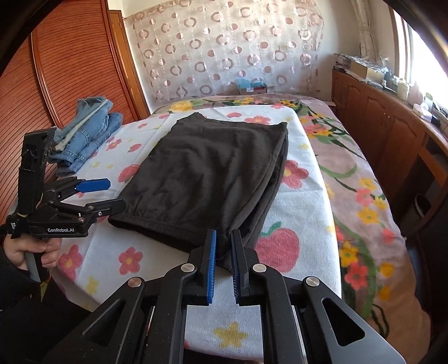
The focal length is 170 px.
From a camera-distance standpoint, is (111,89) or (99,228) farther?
(111,89)

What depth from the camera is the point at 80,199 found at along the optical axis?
0.265 metres

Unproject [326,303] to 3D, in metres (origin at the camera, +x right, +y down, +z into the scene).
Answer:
(0.044, 0.047, 0.052)

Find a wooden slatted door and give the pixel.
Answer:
(70,69)

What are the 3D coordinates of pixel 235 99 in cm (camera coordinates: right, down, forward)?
(11.2, -75.0, 126.6)

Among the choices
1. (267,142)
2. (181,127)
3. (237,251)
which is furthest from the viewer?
(181,127)

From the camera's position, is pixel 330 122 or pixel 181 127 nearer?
pixel 181 127

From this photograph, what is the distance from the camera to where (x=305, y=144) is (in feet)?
0.871

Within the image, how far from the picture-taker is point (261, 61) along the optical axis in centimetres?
152.3

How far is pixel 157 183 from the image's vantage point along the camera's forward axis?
0.767 feet

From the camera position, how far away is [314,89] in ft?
5.107

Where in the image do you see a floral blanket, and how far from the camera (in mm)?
[350,168], 567 mm

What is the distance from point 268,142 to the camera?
0.272 metres

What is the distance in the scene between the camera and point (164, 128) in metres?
0.402

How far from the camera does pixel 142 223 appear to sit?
0.188 metres

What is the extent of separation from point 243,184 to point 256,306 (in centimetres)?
13.6

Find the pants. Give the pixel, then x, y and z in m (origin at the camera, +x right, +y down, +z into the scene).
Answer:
(212, 168), at (-0.013, -0.034, 0.241)

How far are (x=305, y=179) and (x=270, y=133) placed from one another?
0.120m

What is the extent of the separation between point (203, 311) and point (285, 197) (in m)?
0.152

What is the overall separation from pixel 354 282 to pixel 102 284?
1.668ft
